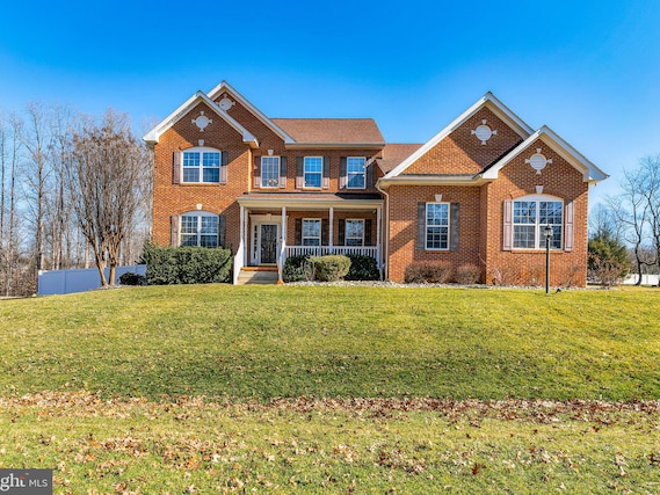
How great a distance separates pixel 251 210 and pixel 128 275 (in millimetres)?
6031

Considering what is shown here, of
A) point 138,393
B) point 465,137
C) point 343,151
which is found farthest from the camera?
point 343,151

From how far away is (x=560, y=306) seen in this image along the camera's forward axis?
36.3ft

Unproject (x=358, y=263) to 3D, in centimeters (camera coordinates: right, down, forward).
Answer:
(124, 68, 1633)

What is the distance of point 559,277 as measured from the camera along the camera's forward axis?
14800 mm

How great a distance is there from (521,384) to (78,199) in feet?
59.7

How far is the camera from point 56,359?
27.5 feet

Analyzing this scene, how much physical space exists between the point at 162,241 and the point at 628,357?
56.7 feet

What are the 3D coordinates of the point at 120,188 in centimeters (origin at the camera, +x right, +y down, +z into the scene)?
(-904, -256, 1700)

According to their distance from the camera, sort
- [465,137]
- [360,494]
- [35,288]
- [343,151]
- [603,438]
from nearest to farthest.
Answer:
[360,494], [603,438], [465,137], [343,151], [35,288]

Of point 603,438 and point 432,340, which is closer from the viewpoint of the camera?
point 603,438

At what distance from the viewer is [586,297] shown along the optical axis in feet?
39.0

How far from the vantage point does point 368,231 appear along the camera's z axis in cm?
1916

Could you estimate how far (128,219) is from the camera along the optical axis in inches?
718

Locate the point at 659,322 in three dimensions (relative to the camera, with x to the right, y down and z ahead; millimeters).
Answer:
(8765, 2001, 9970)

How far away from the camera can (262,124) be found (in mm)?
19551

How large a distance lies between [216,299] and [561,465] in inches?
393

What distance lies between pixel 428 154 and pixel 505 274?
5.72 metres

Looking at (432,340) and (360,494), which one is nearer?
(360,494)

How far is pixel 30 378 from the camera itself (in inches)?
302

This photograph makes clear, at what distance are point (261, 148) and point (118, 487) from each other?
17.2m

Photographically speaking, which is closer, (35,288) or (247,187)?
(247,187)

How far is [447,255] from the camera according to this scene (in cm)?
1568
